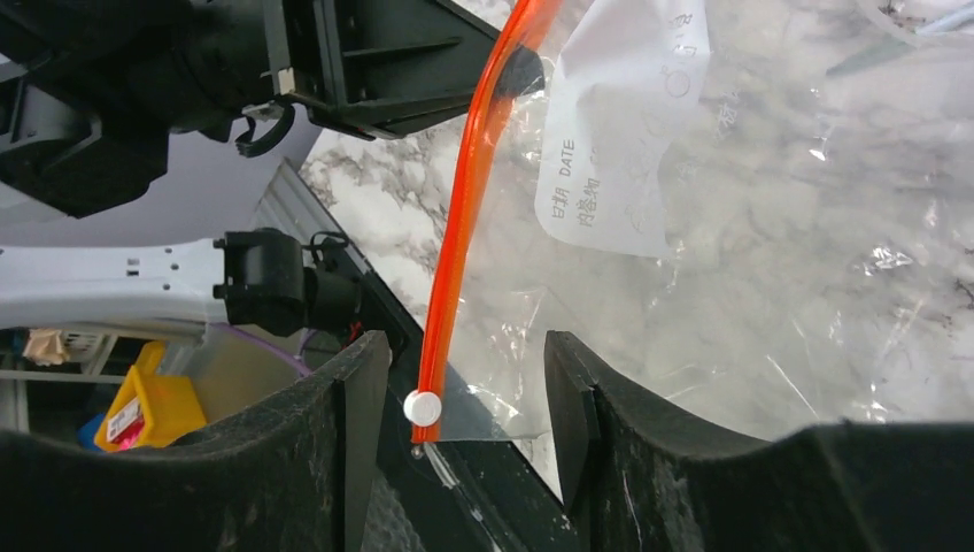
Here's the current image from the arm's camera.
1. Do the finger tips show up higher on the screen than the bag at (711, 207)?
No.
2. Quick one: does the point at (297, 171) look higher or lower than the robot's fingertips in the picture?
The point at (297, 171) is higher in the picture.
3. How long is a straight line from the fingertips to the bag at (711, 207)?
Distance is 26.0 centimeters.
